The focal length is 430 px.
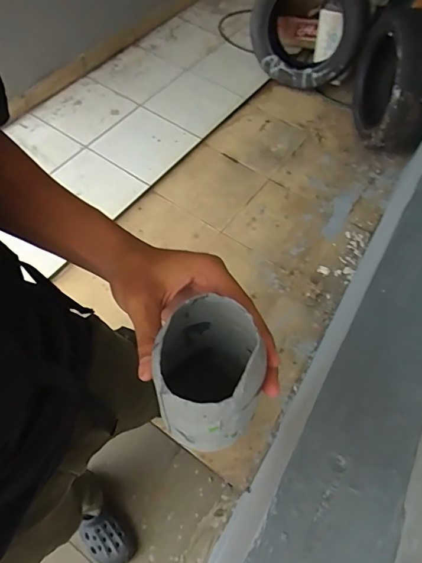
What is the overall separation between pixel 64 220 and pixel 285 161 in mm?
1742

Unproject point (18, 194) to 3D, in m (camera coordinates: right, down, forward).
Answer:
(-0.178, -0.081, 0.398)

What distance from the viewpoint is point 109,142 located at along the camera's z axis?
1.956 meters

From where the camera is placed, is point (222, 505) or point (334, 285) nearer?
point (222, 505)

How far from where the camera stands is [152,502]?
125.8 centimetres

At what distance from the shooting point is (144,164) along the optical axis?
1894 mm

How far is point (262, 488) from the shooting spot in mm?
1280

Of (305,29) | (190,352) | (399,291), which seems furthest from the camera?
(305,29)

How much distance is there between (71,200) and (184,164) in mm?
1554

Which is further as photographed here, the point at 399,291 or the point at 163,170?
the point at 163,170

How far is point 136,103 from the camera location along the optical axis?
203.4 cm

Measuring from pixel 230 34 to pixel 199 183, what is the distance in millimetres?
950

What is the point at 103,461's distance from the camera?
51.59 inches

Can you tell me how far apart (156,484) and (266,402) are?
44.5 cm

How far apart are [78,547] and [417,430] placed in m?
1.014

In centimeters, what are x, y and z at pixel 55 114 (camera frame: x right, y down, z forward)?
(-73.8, -79.4, 204.2)

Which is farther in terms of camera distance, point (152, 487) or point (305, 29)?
point (305, 29)

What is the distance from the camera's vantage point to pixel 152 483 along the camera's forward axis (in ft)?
4.219

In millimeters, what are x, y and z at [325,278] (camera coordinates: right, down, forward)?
(446, -10, 1665)

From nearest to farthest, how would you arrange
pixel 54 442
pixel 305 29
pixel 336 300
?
pixel 54 442 < pixel 336 300 < pixel 305 29

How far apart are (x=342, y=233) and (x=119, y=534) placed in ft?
4.413

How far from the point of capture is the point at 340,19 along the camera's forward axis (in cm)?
180.5

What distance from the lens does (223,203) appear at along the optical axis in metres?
1.843
